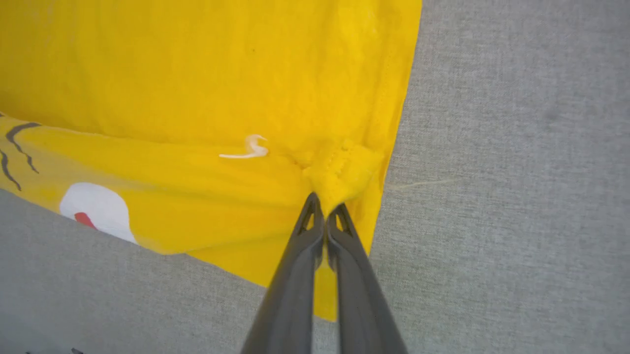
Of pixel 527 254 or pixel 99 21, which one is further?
pixel 99 21

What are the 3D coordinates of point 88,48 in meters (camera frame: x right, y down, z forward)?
(-0.184, -0.103, 0.187)

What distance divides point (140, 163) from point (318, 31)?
0.139 metres

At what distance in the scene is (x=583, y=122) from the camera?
11.6cm

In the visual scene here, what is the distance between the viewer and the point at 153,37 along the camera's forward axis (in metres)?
0.174

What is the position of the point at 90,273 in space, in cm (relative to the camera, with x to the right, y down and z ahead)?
(-17.4, 7.6, 18.1)

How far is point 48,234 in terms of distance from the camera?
192mm

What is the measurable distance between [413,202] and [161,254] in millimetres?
167

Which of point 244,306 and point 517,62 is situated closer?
point 517,62

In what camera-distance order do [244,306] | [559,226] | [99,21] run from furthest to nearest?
[99,21] → [244,306] → [559,226]

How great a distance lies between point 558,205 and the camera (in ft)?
0.381

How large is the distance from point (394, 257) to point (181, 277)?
0.139 metres

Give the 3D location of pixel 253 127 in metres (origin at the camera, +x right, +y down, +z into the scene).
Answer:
(-0.038, -0.030, 0.150)

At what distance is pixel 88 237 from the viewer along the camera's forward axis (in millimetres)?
180

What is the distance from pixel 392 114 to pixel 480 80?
1.96 inches

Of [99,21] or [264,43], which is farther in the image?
[99,21]

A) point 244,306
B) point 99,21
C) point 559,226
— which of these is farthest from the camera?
point 99,21

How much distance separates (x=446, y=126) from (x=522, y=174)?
0.145 ft

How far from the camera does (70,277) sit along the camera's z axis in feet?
0.612

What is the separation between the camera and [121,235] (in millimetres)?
164

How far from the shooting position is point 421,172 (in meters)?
0.130

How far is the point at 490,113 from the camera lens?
12.5cm

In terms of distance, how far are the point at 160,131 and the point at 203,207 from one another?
6.5 cm
